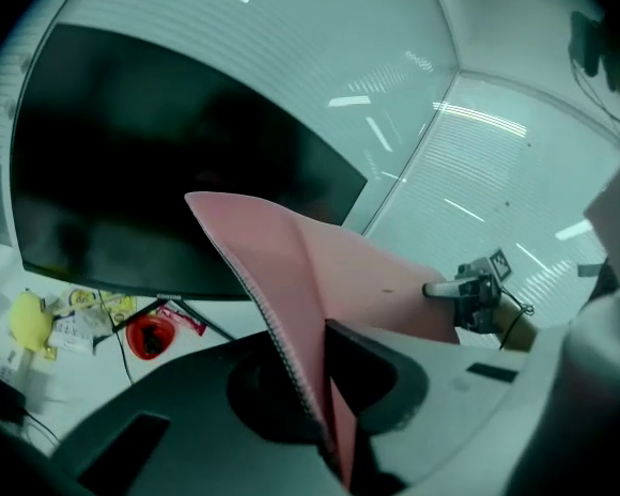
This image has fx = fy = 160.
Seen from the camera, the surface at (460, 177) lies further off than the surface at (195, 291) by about 0.258 m.
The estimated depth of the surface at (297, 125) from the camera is 0.202 m.
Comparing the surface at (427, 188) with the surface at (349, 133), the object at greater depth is the surface at (427, 188).
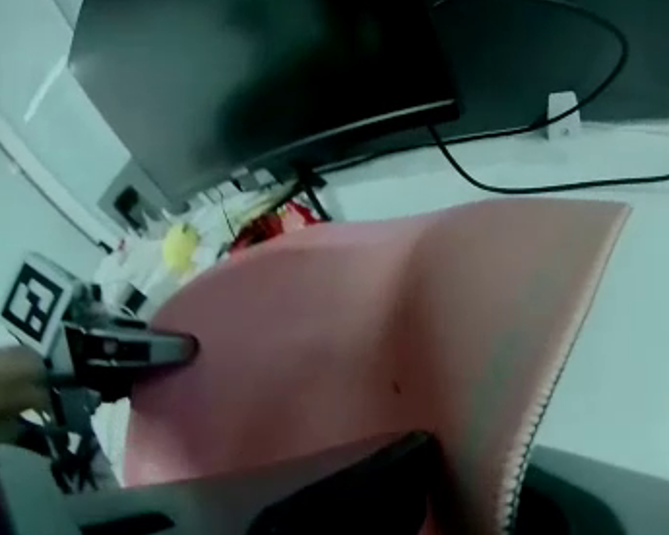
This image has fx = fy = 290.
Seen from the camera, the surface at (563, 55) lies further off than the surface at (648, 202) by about 0.057 m.
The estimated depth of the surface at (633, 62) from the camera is 0.173 m.
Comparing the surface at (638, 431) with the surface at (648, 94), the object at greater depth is the surface at (648, 94).
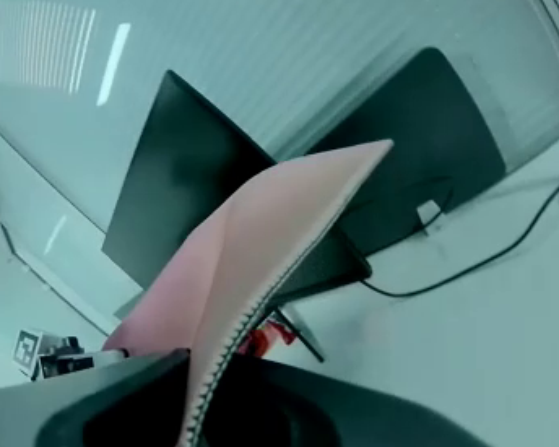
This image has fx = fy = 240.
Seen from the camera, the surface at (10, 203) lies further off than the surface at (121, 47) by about 0.567 m.
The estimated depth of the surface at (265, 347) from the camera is 0.533 m.
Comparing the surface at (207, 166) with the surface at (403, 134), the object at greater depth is the surface at (403, 134).
